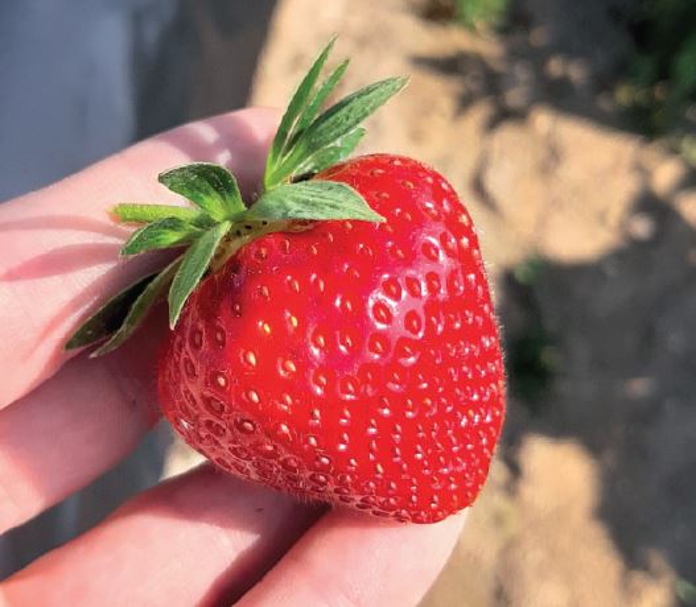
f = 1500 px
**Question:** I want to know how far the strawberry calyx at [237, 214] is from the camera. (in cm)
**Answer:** 20 cm

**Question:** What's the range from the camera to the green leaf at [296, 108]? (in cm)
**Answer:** 20 cm

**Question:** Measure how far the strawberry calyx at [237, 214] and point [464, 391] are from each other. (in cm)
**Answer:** 4 cm

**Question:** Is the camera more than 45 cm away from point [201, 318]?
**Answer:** no

